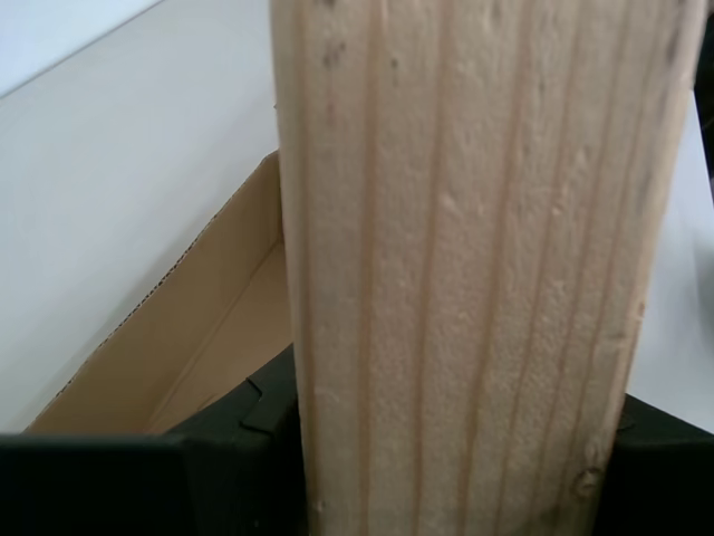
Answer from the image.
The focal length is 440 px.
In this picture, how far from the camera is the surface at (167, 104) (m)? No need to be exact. 0.45
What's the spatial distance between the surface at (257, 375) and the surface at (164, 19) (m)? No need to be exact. 0.61
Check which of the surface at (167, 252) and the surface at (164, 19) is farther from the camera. surface at (164, 19)
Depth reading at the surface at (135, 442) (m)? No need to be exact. 0.03
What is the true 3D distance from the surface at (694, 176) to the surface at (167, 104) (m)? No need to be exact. 0.63
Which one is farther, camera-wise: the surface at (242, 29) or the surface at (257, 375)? surface at (242, 29)
